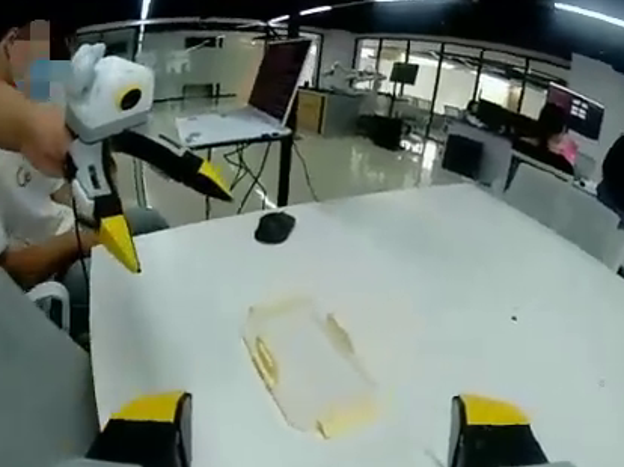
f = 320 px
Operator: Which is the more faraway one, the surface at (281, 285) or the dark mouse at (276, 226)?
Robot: the dark mouse at (276, 226)
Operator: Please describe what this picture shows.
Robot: The picture shows an office-like room in which a person at the left holds a gripper device beside a table bearing a computer mouse and a translucent, tray-like object, with a laptop and other people in the background.
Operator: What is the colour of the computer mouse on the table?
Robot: Black
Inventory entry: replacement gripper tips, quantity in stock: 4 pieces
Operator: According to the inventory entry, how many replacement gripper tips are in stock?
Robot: 4 pieces
